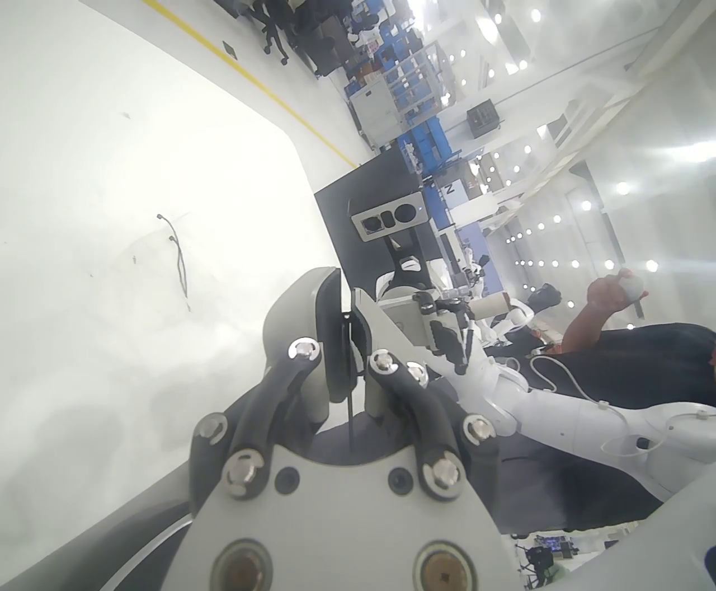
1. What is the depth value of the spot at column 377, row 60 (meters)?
4.7
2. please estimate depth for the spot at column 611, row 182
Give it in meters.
4.2
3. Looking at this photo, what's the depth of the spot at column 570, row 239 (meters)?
5.5
